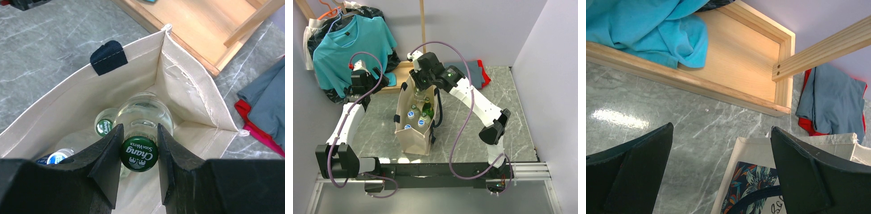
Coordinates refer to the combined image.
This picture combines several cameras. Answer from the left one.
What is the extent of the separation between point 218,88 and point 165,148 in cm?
40.1

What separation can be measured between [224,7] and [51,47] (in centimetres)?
44.9

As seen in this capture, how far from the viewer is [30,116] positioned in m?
0.197

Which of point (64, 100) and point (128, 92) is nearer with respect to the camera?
point (64, 100)

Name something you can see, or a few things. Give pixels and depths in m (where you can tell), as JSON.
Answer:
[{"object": "canvas bag", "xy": [188, 93], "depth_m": 0.227}, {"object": "blue cap", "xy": [55, 157], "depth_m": 0.230}, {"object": "beverage", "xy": [144, 111]}]

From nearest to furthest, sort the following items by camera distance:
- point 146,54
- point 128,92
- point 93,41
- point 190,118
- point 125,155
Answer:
point 125,155 → point 146,54 → point 190,118 → point 128,92 → point 93,41

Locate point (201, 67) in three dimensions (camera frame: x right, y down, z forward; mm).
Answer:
(63, -42, 189)

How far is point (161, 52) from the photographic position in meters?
0.218

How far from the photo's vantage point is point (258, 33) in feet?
1.454

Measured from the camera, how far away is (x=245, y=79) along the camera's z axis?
440mm

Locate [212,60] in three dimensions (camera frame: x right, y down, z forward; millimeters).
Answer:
(174, -114, 436)

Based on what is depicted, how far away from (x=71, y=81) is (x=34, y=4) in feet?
0.248

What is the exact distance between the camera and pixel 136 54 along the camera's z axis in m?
0.207

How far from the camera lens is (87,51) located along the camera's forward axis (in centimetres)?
44.6

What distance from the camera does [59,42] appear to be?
1.469 feet

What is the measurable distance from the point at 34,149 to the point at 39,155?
45mm

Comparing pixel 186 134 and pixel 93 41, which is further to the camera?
pixel 93 41

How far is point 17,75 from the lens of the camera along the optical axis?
1.465ft
